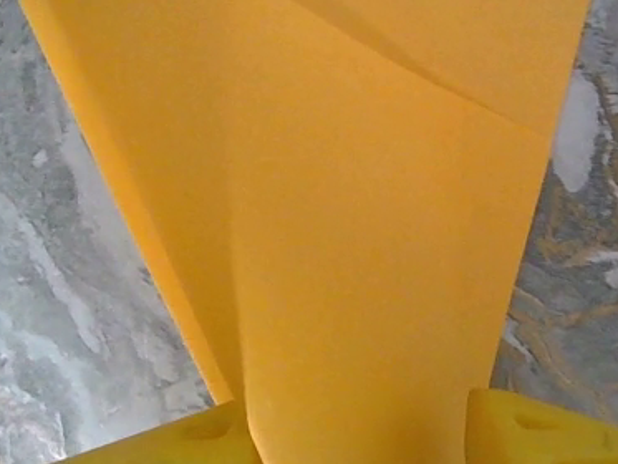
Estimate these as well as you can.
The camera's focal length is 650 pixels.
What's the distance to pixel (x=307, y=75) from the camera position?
4.1in.
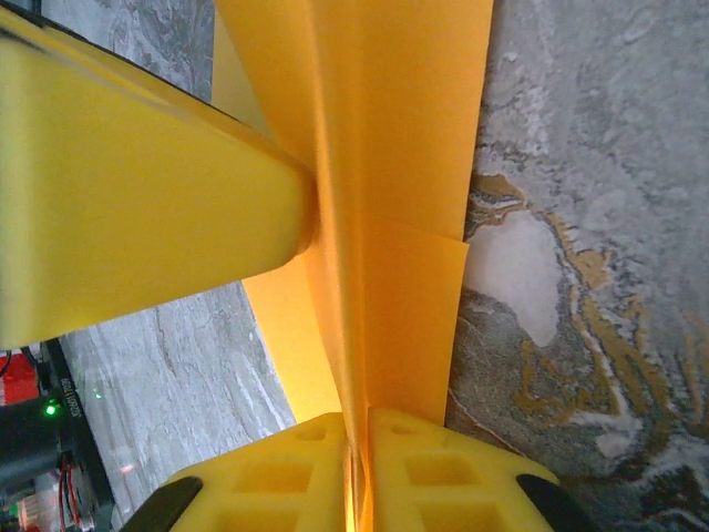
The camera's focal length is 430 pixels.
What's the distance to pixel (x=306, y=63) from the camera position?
3.7in.
